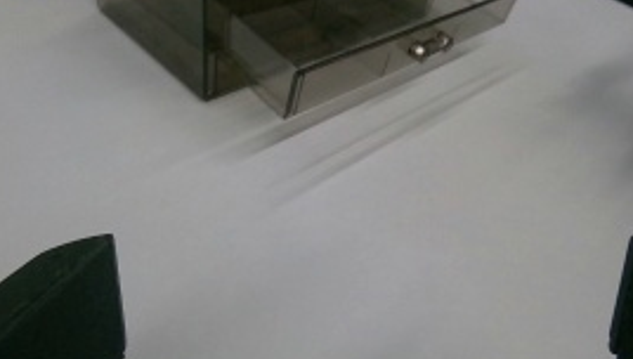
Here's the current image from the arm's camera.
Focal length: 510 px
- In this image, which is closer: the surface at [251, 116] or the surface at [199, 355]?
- the surface at [199, 355]
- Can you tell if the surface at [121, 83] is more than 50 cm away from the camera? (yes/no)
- no
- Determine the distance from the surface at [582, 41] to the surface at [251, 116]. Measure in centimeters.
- 33.9 cm
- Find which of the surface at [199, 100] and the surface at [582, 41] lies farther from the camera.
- the surface at [582, 41]
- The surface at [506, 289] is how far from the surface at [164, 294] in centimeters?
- 17.5 cm
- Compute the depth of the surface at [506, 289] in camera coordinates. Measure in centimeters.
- 26.7 cm
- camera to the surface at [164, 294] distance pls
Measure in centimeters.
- 23.4 cm
